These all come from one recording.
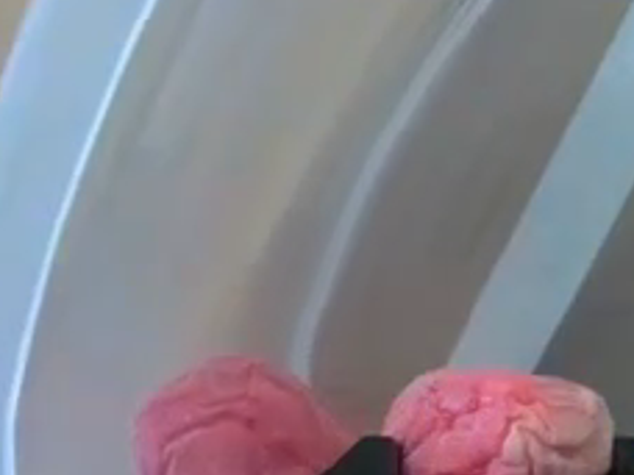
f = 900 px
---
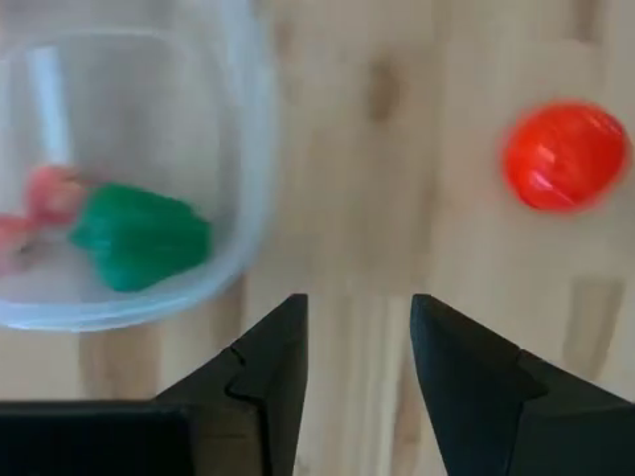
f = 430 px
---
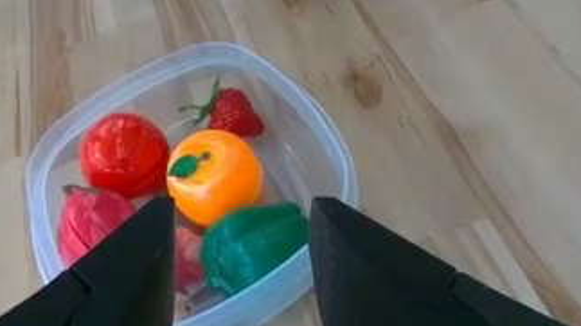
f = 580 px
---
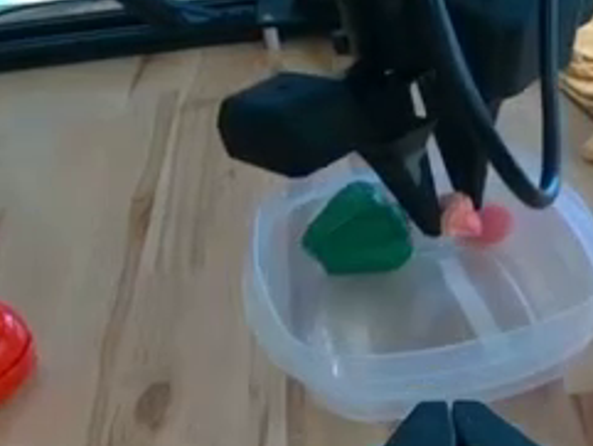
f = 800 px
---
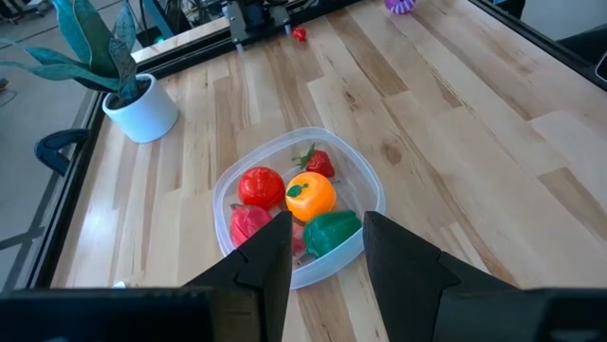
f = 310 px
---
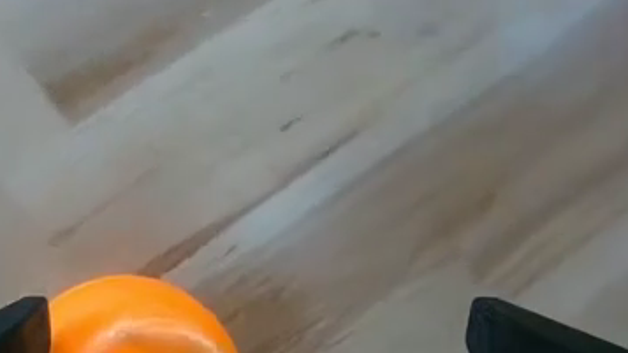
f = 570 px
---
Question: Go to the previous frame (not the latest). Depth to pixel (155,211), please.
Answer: Around 425 mm.

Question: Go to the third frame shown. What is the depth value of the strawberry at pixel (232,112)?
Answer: Around 357 mm.

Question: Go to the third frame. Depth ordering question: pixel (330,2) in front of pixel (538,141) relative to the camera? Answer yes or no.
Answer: No.

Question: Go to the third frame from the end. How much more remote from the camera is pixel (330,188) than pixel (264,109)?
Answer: Around 103 mm.

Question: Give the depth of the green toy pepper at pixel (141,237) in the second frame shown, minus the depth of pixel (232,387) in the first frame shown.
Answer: 72 mm.

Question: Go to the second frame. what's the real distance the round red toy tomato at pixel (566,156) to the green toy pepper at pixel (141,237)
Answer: Around 197 mm.

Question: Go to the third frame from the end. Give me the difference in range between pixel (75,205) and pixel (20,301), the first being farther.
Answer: Around 82 mm.

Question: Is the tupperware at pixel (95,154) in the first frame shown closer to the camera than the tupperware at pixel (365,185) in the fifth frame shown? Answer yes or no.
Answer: Yes.

